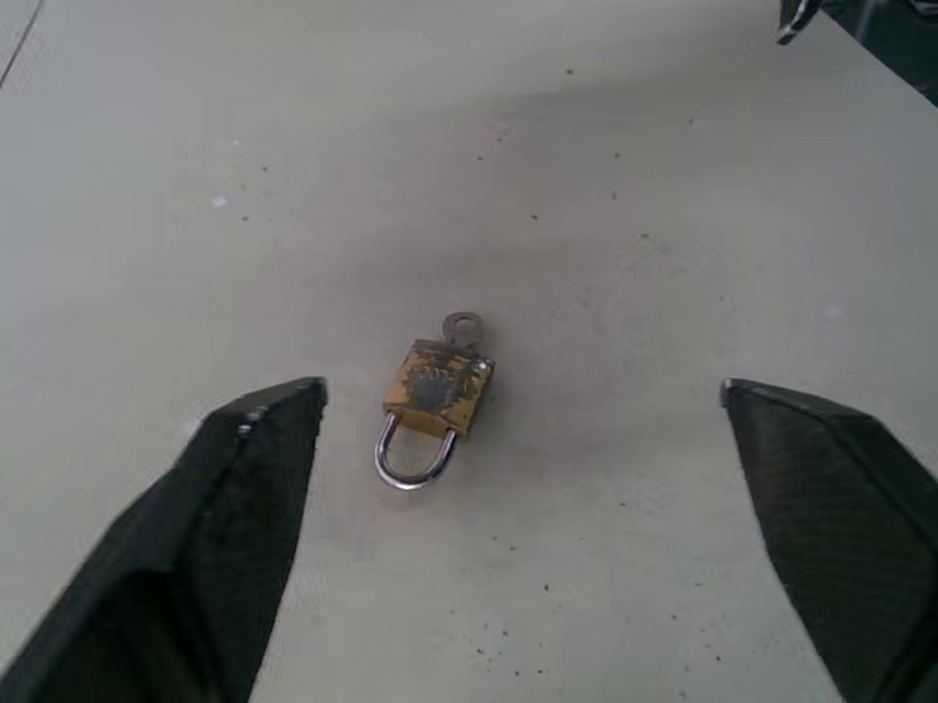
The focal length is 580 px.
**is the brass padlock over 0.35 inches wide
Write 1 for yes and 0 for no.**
1

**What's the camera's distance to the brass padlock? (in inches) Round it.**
6 inches

